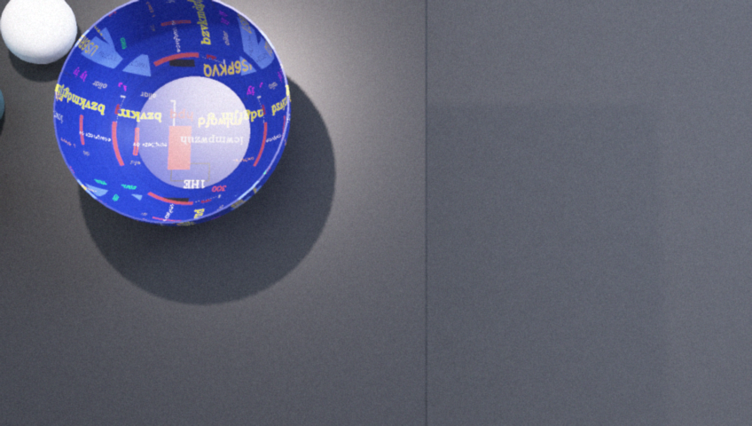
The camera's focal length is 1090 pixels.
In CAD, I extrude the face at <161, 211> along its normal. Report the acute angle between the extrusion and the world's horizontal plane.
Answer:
About 33°.
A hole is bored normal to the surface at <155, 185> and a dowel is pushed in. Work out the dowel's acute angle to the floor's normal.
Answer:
About 42°.
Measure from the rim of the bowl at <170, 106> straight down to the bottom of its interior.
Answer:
About 0.09 m.
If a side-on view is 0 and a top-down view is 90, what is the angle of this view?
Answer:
About 81°.
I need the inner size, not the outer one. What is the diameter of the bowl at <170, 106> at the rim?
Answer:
About 0.20 m.
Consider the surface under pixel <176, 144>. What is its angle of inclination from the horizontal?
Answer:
About 0°.
